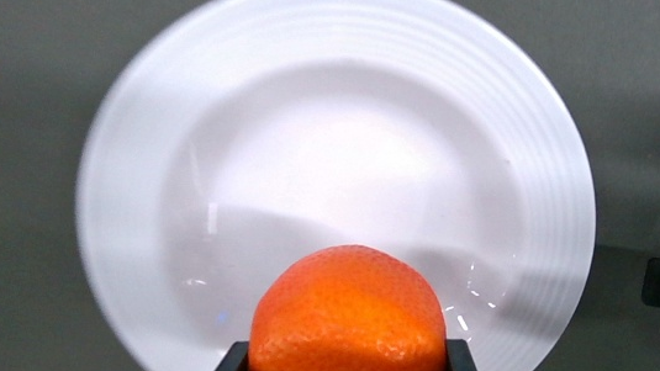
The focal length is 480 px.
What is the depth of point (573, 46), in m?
0.217
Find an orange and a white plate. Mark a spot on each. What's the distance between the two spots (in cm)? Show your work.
Orange: pixel (348, 338), depth ≈ 13.1 cm
White plate: pixel (310, 114), depth ≈ 21.2 cm
Gap in the image plane ≈ 8.0 cm
Depth gap = 21.2 - 13.1 = 8.1 cm
Total distance = √(gap in the image plane² + depth gap²) = √(8.0² + 8.1²) = 11.4 cm
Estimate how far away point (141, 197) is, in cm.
20.4
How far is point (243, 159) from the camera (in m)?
0.217
